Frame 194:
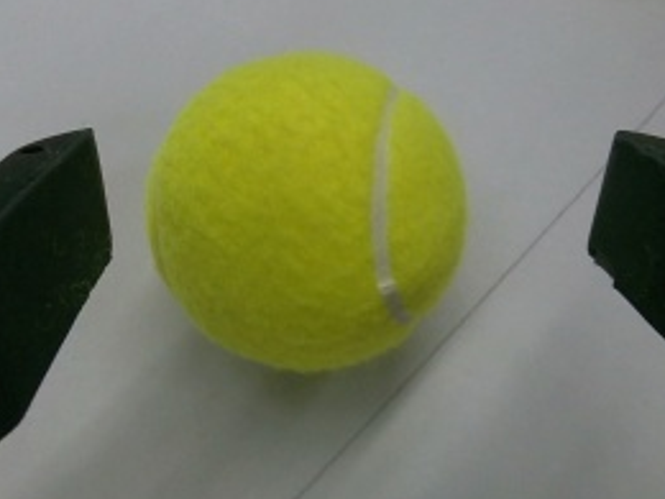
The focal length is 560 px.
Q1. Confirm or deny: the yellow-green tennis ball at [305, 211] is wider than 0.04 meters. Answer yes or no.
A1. yes

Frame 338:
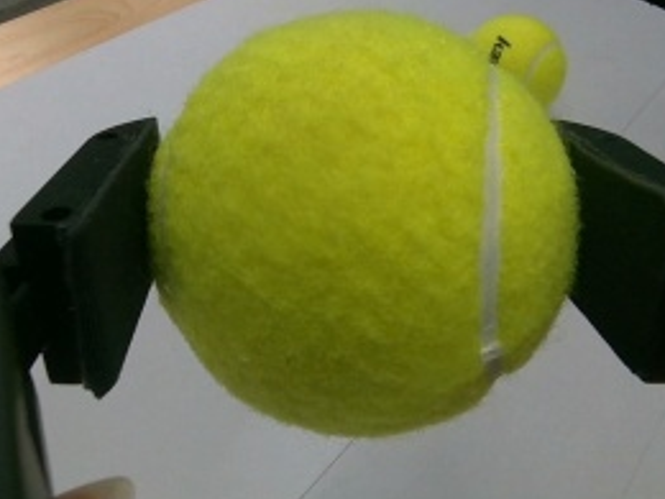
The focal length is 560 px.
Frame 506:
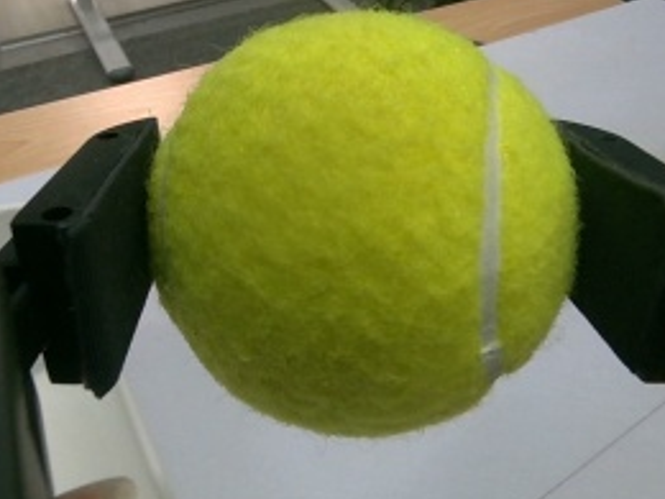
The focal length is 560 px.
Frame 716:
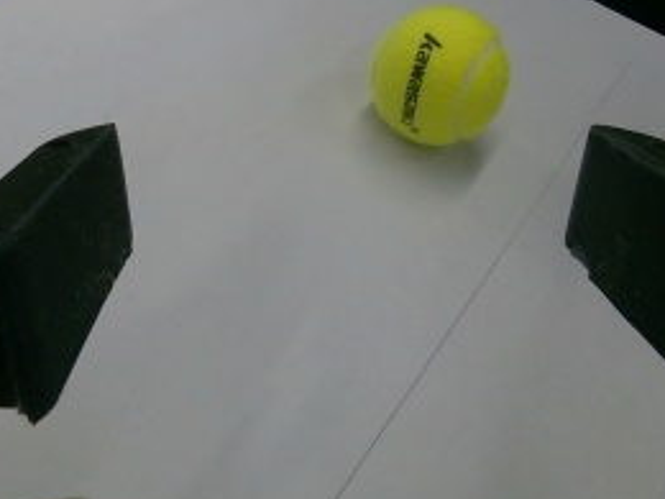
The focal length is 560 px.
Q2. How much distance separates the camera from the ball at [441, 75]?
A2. 0.242 meters.

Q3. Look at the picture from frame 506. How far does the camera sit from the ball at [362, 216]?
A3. It's 0.070 meters away.

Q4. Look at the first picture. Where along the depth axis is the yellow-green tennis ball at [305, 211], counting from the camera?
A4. Its depth is about 0.089 meters.

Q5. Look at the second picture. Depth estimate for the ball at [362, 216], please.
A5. Roughly 0.070 meters.

